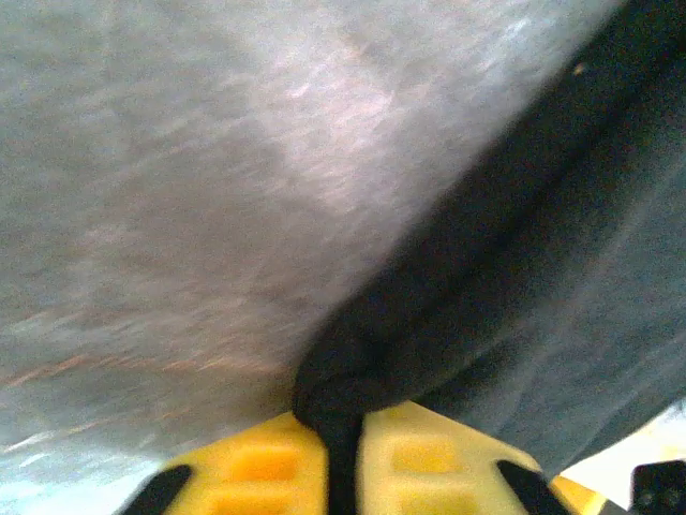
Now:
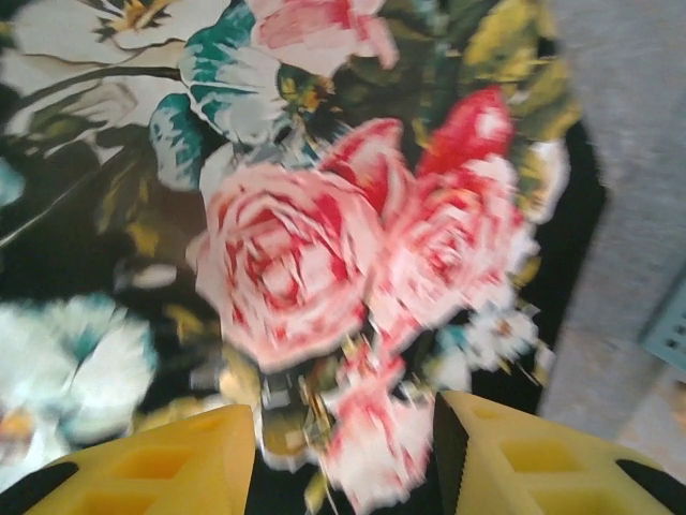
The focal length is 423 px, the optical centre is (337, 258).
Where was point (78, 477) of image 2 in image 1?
on the gripper
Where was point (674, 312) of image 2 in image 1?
out of view
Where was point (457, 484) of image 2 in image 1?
on the gripper
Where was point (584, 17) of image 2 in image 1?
out of view
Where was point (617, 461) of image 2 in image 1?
on the gripper
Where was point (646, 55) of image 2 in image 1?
out of view
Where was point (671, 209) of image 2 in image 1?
out of view
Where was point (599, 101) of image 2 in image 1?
out of view
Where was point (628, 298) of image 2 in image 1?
out of view
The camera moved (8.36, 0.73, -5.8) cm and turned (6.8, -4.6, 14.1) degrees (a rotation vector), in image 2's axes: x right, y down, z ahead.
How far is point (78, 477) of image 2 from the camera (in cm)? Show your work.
In image 1: it moves with the camera, so can't triangulate
Estimated depth ≈ 6.2 cm
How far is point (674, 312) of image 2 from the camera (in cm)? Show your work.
In image 1: out of view, so can't triangulate
Estimated depth ≈ 39.2 cm
